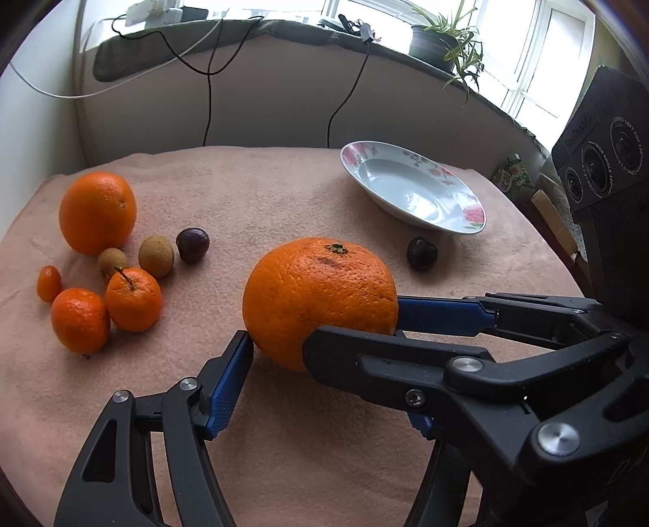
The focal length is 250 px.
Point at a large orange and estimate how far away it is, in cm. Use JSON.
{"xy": [321, 292], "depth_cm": 9.0}
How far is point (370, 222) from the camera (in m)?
0.226
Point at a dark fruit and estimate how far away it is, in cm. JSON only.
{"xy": [193, 244], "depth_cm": 15.0}
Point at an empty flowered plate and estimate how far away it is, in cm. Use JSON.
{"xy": [406, 162], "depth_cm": 30.2}
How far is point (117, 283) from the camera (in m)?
0.103
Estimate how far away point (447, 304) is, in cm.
11.1
